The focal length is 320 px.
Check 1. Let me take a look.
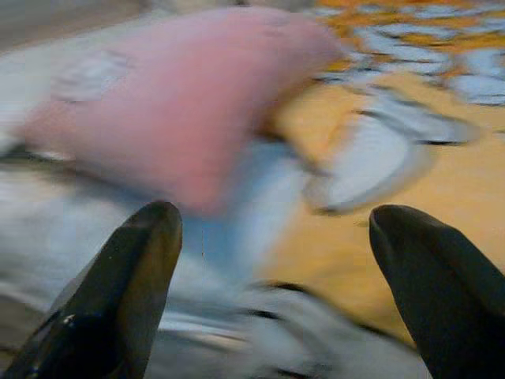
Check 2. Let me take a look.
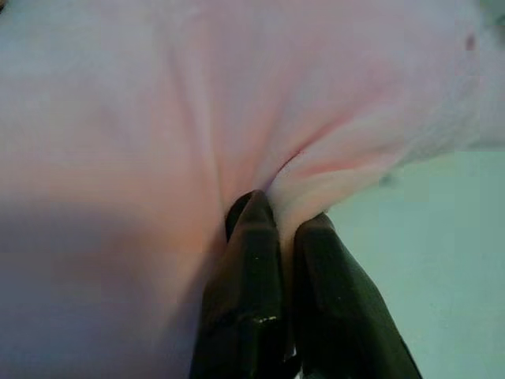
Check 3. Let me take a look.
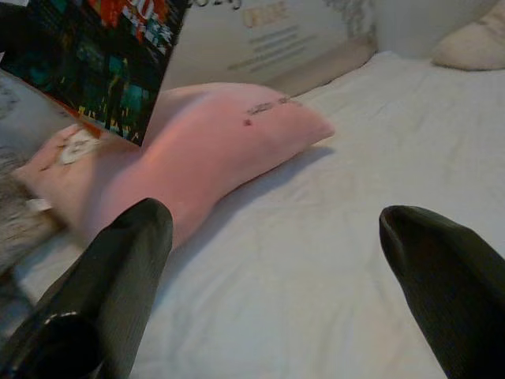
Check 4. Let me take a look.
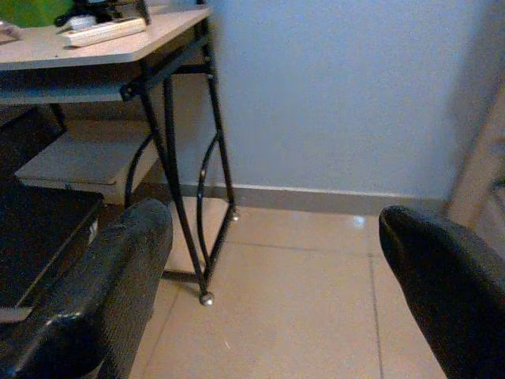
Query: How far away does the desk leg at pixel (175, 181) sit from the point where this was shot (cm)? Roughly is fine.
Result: 71
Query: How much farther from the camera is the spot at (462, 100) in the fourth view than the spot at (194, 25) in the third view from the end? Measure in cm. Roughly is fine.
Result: 73
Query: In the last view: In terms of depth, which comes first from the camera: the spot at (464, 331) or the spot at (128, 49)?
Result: spot at (464, 331)
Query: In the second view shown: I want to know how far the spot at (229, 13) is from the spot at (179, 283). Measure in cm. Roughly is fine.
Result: 8
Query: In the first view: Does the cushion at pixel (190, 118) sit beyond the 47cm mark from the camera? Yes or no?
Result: no
